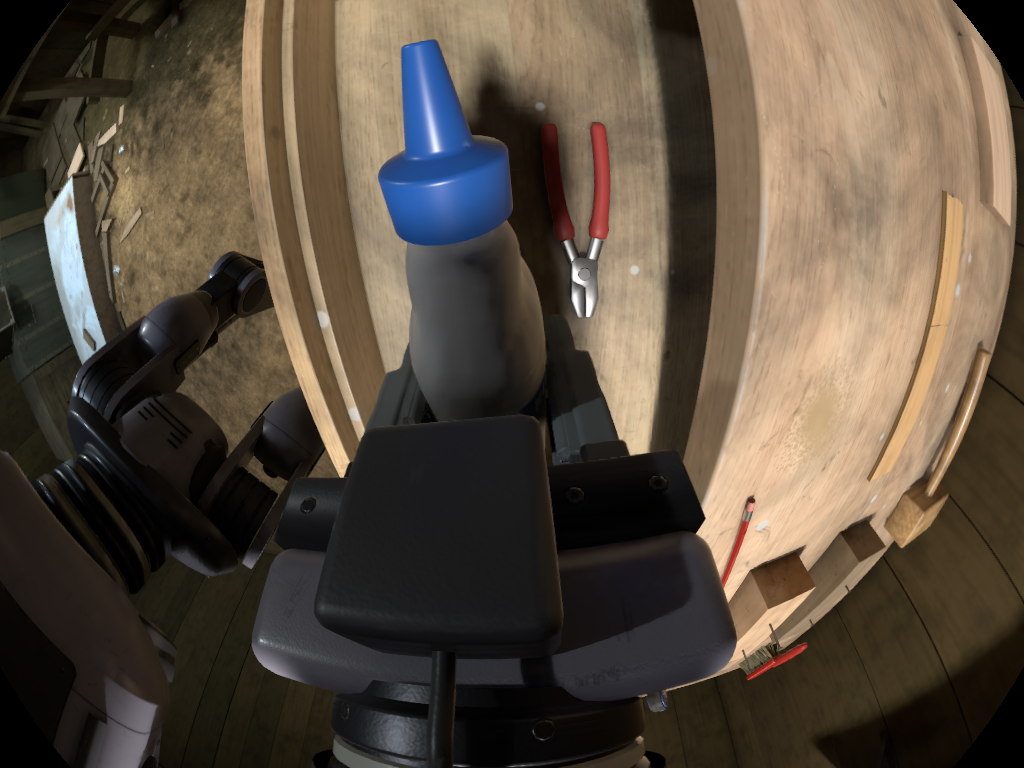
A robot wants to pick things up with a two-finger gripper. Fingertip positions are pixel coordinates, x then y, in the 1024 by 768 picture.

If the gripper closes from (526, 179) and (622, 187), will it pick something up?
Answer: Yes

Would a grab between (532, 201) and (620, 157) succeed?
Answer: Yes

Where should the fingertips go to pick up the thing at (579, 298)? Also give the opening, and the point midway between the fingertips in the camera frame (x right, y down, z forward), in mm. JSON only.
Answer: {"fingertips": [[531, 176], [608, 246]], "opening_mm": 90, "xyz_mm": [50, -146, 271]}

